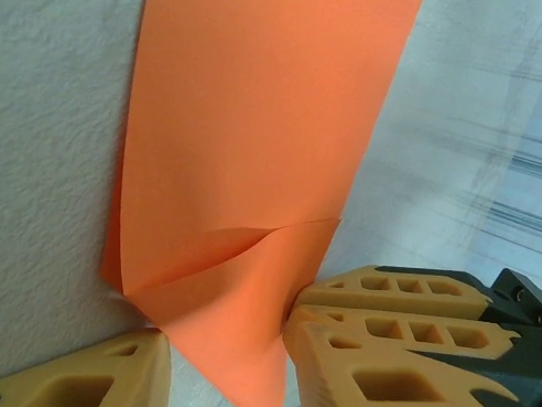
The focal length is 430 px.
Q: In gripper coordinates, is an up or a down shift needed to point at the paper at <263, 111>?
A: Up.
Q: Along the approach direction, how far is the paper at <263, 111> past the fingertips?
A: Approximately 2.4 cm.
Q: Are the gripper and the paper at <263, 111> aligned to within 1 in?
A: No.
